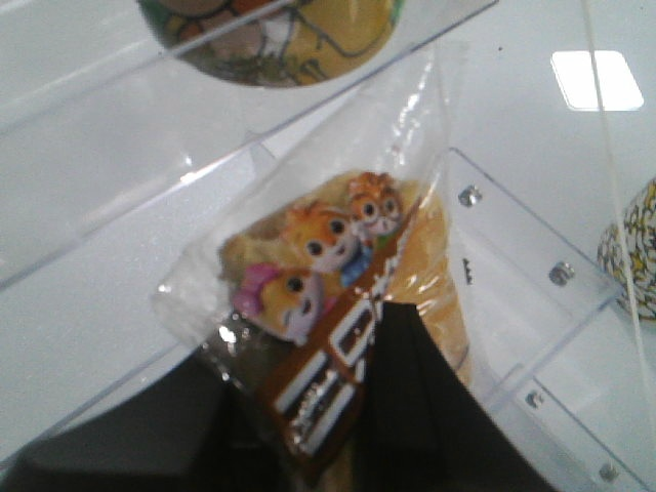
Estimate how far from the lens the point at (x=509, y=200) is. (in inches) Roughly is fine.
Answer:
14 inches
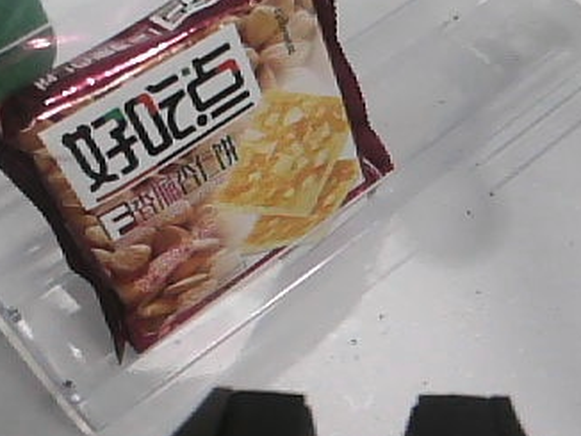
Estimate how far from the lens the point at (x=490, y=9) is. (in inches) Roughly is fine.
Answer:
19 inches
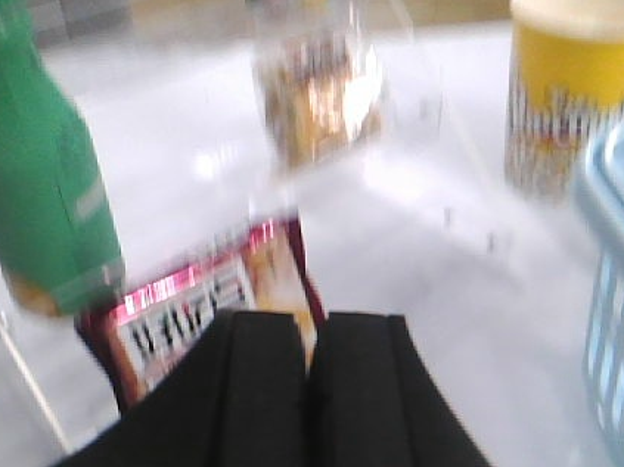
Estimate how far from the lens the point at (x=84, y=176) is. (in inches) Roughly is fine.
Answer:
15 inches
